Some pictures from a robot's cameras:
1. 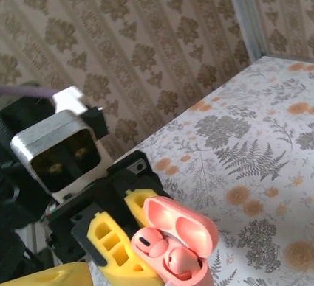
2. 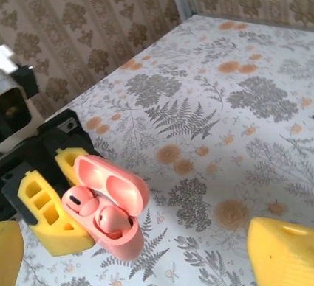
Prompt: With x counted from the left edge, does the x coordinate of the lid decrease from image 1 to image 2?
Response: yes

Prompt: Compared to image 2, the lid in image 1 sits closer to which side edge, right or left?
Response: right

